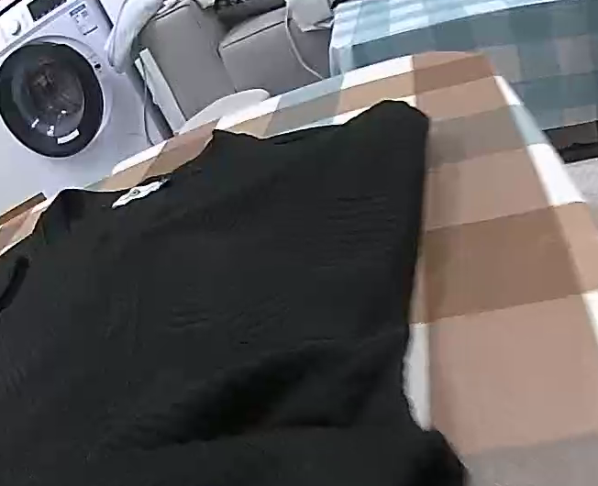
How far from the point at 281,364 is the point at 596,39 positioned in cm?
113.2

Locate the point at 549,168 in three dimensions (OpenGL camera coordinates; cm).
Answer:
(14.1, 4.9, -30.0)

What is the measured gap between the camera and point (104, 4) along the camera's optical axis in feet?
6.985

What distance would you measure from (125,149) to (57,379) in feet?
7.456

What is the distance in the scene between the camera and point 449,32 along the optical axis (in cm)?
109.7

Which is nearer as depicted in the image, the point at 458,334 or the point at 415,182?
the point at 458,334

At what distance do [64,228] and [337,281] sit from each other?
0.348 meters

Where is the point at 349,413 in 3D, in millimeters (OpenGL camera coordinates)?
(19, -63, -200)

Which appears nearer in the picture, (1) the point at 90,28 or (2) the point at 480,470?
(2) the point at 480,470

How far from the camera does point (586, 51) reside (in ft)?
3.415

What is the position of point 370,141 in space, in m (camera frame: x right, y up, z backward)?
(0.046, 0.069, -0.373)

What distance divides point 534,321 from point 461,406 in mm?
50

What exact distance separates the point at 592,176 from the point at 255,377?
111.3 centimetres

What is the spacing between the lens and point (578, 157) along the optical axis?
1172mm

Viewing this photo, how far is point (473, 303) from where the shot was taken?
234 millimetres

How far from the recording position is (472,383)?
0.198 metres

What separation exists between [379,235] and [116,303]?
0.167m

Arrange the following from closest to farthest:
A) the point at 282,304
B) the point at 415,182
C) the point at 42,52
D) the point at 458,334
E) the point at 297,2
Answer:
the point at 458,334 → the point at 282,304 → the point at 415,182 → the point at 297,2 → the point at 42,52

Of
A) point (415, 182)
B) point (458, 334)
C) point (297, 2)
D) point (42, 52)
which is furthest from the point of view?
point (42, 52)

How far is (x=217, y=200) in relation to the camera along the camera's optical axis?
1.275 ft

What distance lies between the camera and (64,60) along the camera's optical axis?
2.149 m

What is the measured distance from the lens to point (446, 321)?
9.10 inches

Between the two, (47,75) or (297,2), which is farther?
(47,75)
